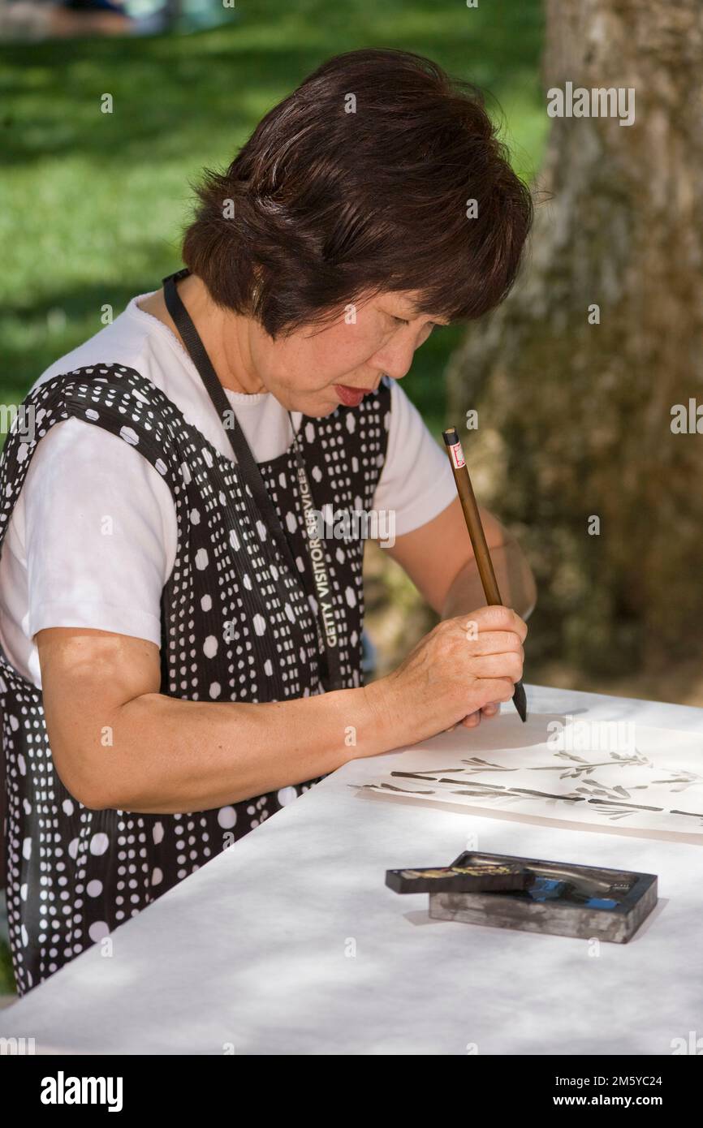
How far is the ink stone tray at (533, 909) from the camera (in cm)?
253.9
